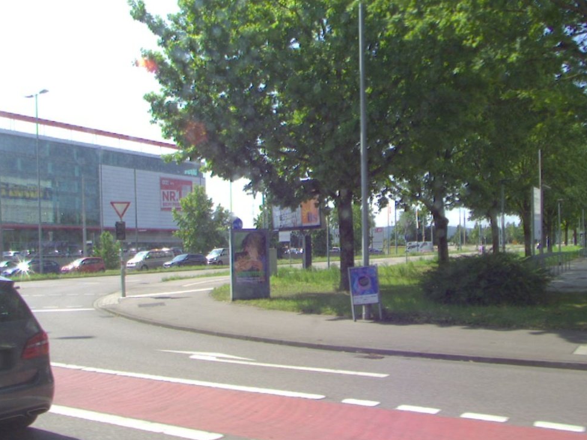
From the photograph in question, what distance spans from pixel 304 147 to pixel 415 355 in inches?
392

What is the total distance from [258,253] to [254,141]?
12.1ft

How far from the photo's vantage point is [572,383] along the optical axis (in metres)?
7.77

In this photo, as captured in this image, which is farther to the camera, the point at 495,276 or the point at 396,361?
the point at 495,276

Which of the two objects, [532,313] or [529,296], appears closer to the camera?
[532,313]

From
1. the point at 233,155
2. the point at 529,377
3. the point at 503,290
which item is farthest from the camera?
the point at 233,155

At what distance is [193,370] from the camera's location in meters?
8.91

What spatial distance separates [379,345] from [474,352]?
1.73 meters

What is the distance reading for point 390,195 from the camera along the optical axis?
86.6ft

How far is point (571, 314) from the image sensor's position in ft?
44.1

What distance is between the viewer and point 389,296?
1977cm

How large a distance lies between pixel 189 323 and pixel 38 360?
989cm

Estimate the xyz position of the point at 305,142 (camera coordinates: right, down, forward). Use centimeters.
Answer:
(42, -260, 2096)

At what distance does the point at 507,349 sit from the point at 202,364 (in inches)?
205

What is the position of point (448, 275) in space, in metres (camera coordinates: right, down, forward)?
(4.36, 1.52, 16.51)

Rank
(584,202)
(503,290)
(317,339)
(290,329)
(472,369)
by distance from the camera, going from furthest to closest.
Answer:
(584,202)
(503,290)
(290,329)
(317,339)
(472,369)

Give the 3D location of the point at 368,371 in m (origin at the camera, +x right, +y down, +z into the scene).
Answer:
(1.12, 2.18, 8.65)

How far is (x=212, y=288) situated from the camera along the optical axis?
85.0ft

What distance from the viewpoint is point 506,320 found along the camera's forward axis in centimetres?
1277

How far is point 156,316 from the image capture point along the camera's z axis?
16.6 metres

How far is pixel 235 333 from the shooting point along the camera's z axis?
42.1 ft

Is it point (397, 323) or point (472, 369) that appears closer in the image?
point (472, 369)

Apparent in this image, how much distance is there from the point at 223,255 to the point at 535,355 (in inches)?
2099
